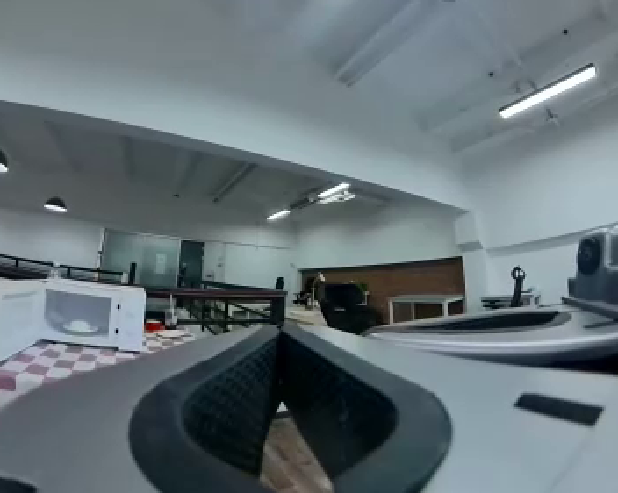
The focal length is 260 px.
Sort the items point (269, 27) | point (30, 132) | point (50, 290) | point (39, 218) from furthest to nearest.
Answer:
1. point (39, 218)
2. point (30, 132)
3. point (269, 27)
4. point (50, 290)

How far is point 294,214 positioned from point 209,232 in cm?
200.8

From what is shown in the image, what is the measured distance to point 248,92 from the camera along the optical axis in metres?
2.15

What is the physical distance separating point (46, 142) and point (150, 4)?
3.53 meters

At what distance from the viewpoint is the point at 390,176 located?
3.09m

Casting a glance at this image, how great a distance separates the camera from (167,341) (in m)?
1.21

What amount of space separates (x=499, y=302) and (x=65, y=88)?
216.75 inches

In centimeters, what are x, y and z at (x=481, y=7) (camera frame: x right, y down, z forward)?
(178.9, -216.9, 173.0)

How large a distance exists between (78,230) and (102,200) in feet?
2.81

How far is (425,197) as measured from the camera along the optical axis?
3443 millimetres

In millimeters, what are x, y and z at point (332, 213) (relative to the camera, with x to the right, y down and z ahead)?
(565, -772, 6244)

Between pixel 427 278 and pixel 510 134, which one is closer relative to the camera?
pixel 510 134

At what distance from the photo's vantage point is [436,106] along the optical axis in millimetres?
3397

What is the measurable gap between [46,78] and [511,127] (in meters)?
5.73

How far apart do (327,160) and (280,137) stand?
1.813 ft

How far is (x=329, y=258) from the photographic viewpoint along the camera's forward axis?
637.4 centimetres

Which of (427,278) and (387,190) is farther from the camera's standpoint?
(427,278)

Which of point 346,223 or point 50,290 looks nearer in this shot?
point 50,290

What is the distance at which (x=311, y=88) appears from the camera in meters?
2.57

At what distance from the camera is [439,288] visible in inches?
189.83

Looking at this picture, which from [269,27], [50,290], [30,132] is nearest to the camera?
[50,290]

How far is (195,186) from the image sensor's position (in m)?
5.44

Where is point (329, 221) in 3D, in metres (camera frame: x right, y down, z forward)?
(0.480, -0.568, 6.275)
